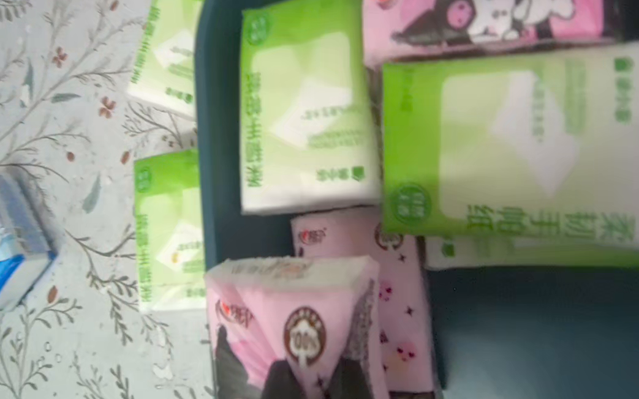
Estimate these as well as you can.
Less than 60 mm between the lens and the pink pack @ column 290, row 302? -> No.
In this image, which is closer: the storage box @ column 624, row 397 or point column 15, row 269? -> The storage box @ column 624, row 397 is closer to the camera.
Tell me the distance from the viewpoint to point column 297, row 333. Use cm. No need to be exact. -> Depth: 10 cm.
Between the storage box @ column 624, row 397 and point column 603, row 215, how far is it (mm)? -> Somewhere around 82 mm.
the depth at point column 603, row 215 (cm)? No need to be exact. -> It's 11 cm away.
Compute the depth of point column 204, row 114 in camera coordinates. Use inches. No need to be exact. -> The camera is 6 in from point column 204, row 114.
